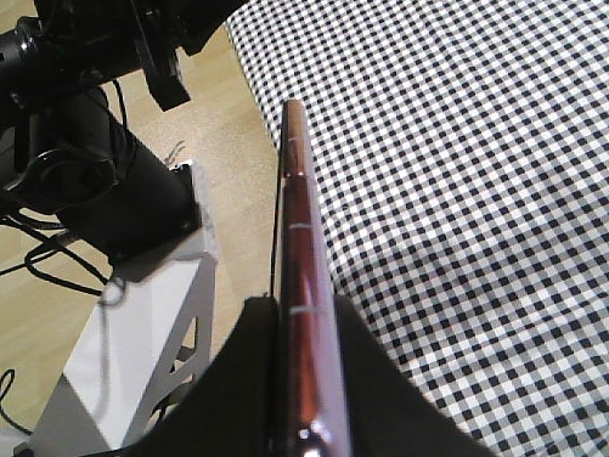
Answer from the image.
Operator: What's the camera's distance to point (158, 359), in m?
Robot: 0.555 meters
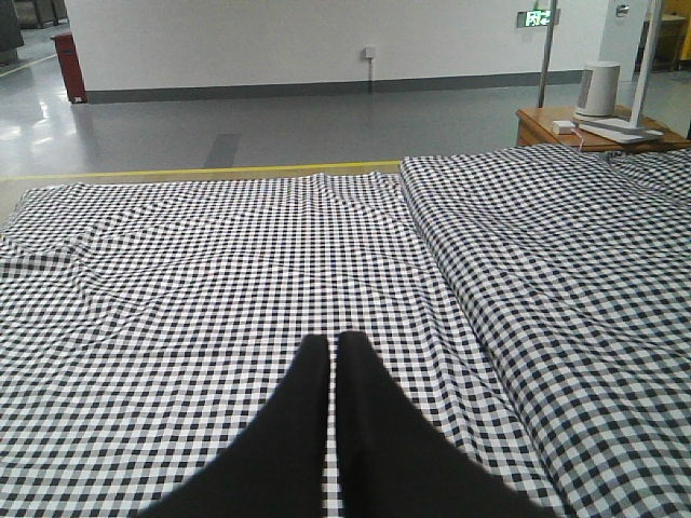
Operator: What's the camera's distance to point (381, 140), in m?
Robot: 3.359 meters
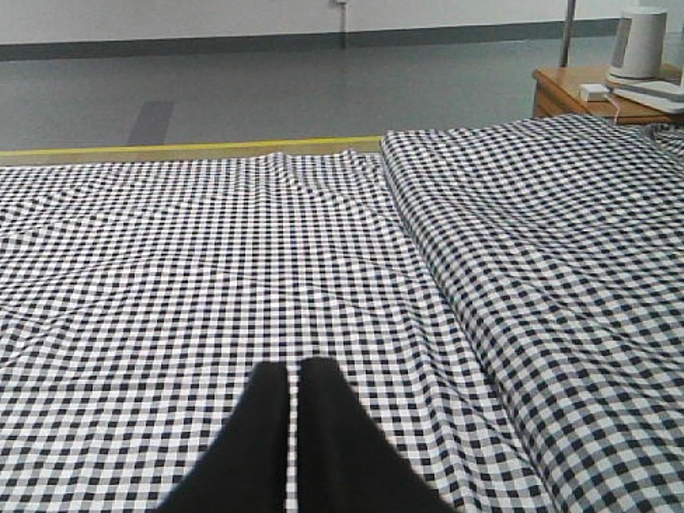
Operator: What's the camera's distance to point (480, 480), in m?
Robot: 0.688 meters
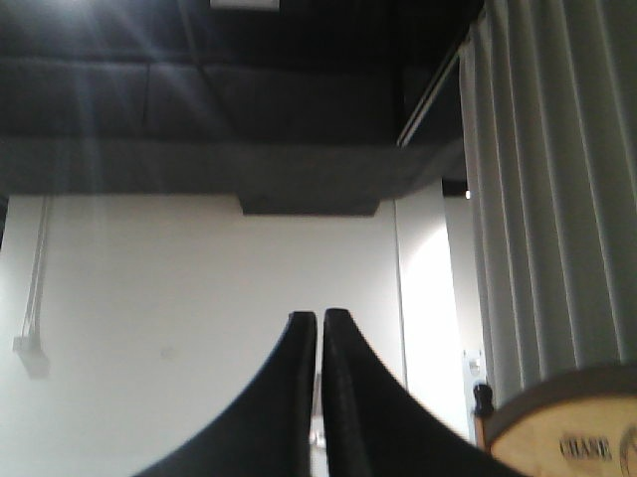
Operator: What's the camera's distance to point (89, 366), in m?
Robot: 2.502 meters
